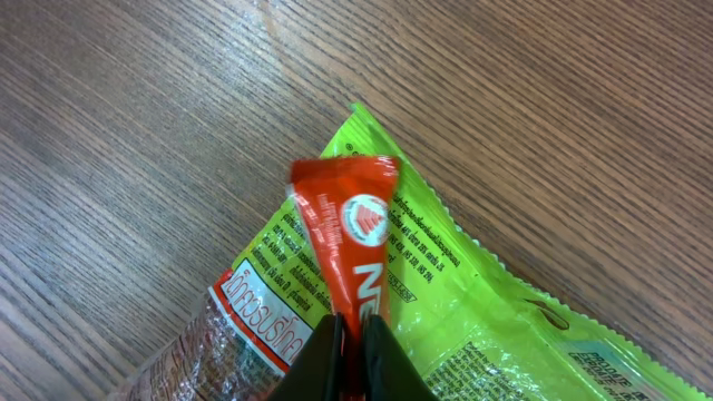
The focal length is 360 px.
The point at (30, 185) appears at a camera distance of 5.5 inches.
The point at (175, 197) appears at a camera distance of 5.3 inches.
From the viewpoint of this photo, the point at (194, 232) is 5.2 inches away.
In terms of distance to the camera, between the point at (436, 54) and the point at (367, 212) the larger belongs to the point at (436, 54).
